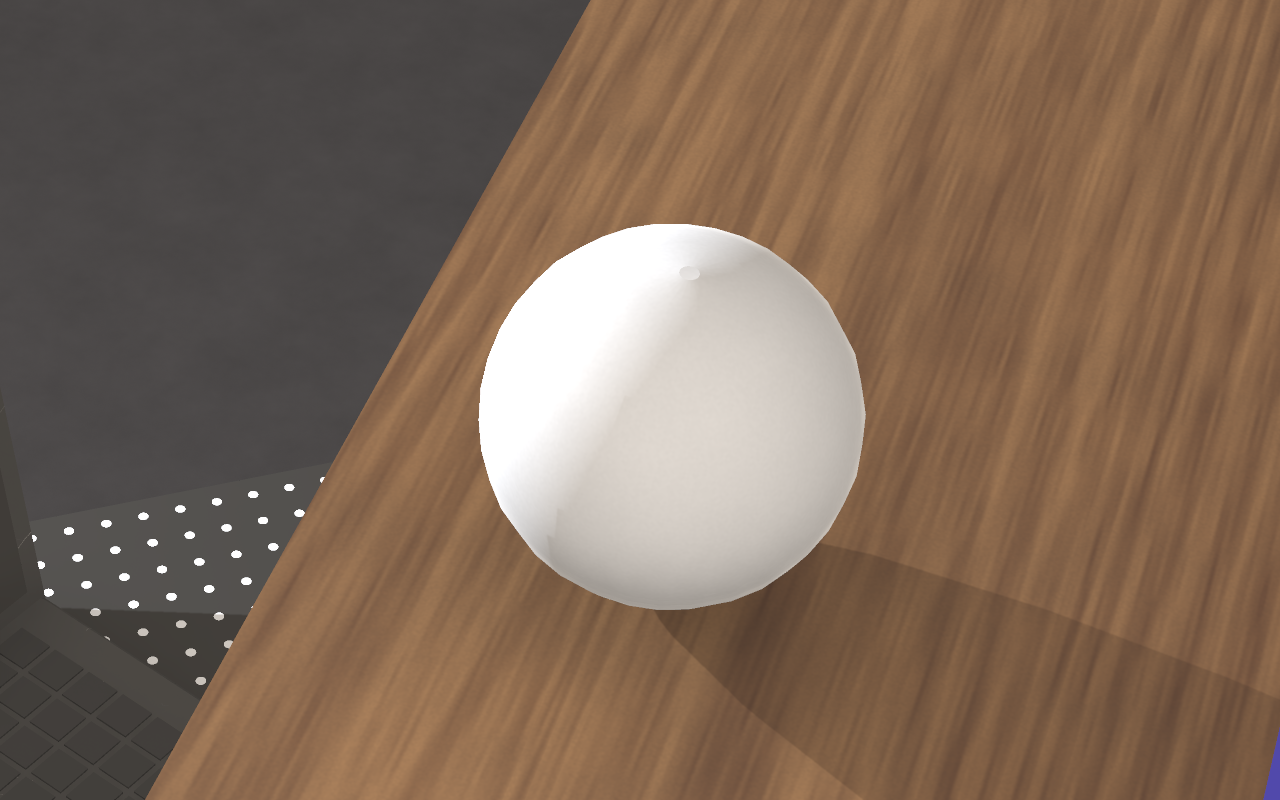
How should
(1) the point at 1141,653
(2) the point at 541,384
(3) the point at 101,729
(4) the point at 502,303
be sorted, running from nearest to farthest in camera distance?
(2) the point at 541,384 < (1) the point at 1141,653 < (4) the point at 502,303 < (3) the point at 101,729

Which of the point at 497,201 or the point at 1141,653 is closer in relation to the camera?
the point at 1141,653

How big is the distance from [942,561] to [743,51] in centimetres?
15.0

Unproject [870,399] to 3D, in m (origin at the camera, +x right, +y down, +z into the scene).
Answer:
(0.044, 0.000, 0.621)

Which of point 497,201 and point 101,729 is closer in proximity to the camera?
point 497,201

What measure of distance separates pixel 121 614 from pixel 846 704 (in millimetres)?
871

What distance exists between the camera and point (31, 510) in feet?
8.49

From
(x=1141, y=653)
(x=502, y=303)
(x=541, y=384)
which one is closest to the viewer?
(x=541, y=384)

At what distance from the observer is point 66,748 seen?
1326 mm

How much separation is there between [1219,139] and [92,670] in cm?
77.4

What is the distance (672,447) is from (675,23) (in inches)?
7.49

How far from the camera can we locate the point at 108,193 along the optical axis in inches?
113.01

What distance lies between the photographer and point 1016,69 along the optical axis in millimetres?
698

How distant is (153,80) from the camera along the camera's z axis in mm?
2988

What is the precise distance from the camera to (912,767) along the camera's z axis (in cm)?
55.6

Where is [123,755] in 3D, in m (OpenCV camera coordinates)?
(-0.210, 0.144, 1.324)

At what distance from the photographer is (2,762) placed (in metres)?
1.32

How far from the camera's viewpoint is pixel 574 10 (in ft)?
10.22

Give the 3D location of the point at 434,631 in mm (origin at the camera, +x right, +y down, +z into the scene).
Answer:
(-36, 40, 569)

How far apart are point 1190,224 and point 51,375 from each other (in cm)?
212.1

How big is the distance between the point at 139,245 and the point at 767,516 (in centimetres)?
233.4

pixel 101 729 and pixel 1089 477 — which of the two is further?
pixel 101 729

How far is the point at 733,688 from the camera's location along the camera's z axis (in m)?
0.57
